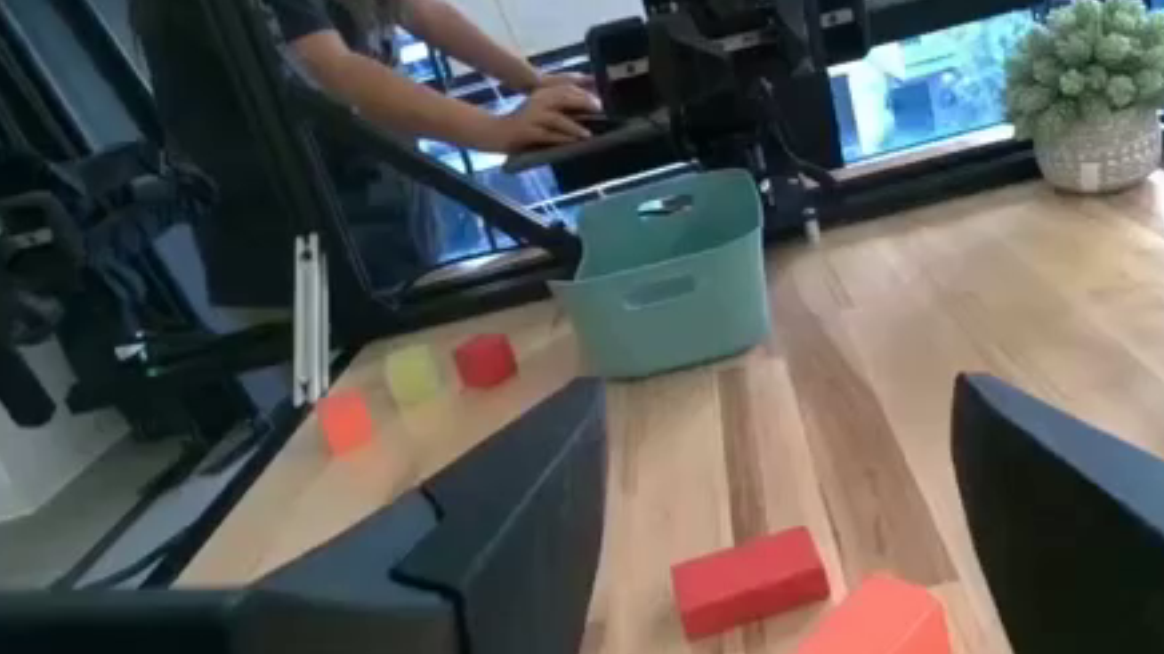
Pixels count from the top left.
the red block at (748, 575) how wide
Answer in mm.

29 millimetres

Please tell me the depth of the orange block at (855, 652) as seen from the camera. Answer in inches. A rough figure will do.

11 inches

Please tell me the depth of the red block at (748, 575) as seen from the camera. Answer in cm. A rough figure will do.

34 centimetres

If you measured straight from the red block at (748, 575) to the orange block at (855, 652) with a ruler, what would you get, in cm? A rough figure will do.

7 centimetres

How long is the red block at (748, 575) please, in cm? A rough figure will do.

6 centimetres

